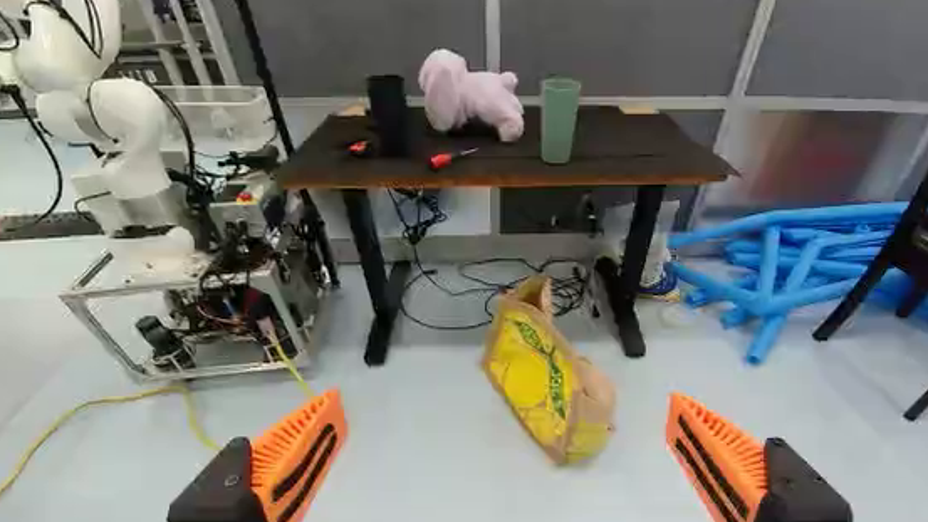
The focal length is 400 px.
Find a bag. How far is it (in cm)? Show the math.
Position in the image: (561, 398)
Endpoints: (502, 300), (593, 453)
Span in the image = √((593 − 502)² + (453 − 300)²) = 178 px
Real span ≈ 46.5 cm
Depth = focal length × real span / span in the image = 400 × 46.5 / 178 = 104.5 cm
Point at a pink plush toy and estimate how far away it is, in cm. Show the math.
Position in the image: (460, 96)
Endpoints: (419, 86), (520, 103)
Span in the image = √((520 − 419)² + (103 − 86)²) = 102 px
Real span ≈ 26.0 cm
Depth = focal length × real span / span in the image = 400 × 26.0 / 102 = 102.0 cm
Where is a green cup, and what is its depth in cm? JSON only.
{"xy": [561, 93], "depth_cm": 86.2}
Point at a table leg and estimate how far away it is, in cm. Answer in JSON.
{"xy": [631, 272], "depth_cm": 136.5}
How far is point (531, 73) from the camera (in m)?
1.295
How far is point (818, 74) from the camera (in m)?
1.371
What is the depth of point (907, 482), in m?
1.043
